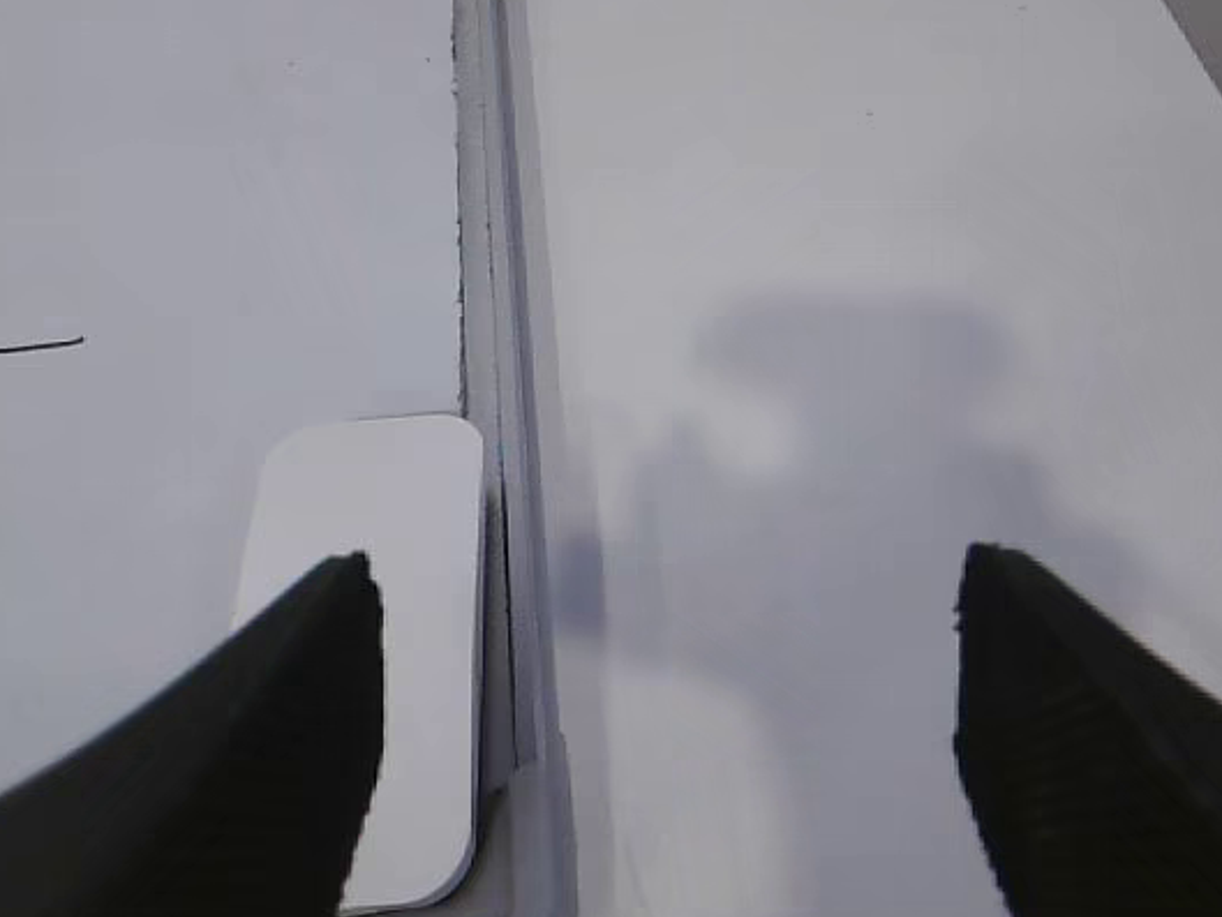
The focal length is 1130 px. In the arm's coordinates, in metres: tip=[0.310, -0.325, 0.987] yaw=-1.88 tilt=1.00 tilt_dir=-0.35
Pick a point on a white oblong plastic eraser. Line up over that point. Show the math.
White oblong plastic eraser: at (426, 677)
Going straight down, the gripper lands at: (605, 910)
Offset right in the image ≈ -0.045 m
Offset up in the image ≈ 0.045 m
Image right, in the arm's axes = (cos(yaw), sin(yaw)) = (cos(-1.88), sin(-1.88)) = (-0.304, -0.953)
Image up, in the arm's axes = (-sin(yaw), cos(yaw)) = (0.953, -0.304)
Move = offset right · image right + offset up · image up = -0.045 · (-0.304, -0.953) + 0.045 · (0.953, -0.304) = (0.057, 0.029) m
New position = tip + move = (0.310, -0.325) + (0.057, 0.029) = (0.367, -0.296) m
Length of the move = √(0.057² + 0.029²) = 0.064 m
Lined up before the move (within 0.02 m)? 0.064 ≥ 0.02, so no
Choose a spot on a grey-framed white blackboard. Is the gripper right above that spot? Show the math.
Grey-framed white blackboard: at (493, 245)
Going straight down, the gripper lands at: (605, 910)
Offset right in the image ≈ -0.043 m
Offset up in the image ≈ 0.216 m
Image right, in the arm's axes = (cos(yaw), sin(yaw)) = (cos(-1.88), sin(-1.88)) = (-0.304, -0.953)
Image up, in the arm's axes = (-sin(yaw), cos(yaw)) = (0.953, -0.304)
Move = offset right · image right + offset up · image up = -0.043 · (-0.304, -0.953) + 0.216 · (0.953, -0.304) = (0.219, -0.025) m
New position = tip + move = (0.310, -0.325) + (0.219, -0.025) = (0.529, -0.350) m
Length of the move = √(0.219² + (-0.025)²) = 0.220 m
Lined up (within 0.02 m)? 0.220 ≥ 0.02, so no
